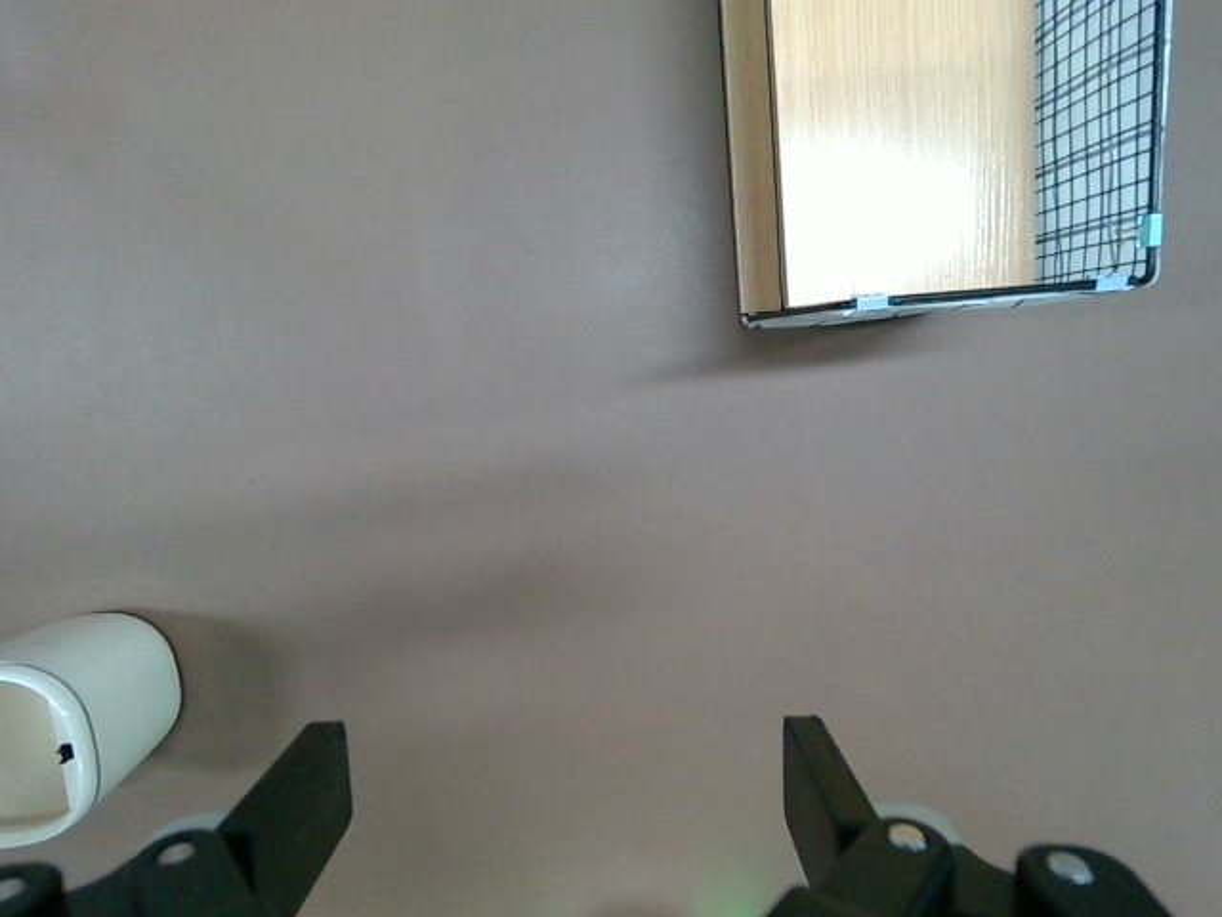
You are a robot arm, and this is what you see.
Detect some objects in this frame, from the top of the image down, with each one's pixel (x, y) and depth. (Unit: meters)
1. wooden wire mesh box: [888, 157], 0.434 m
2. white cup: [84, 700], 0.516 m

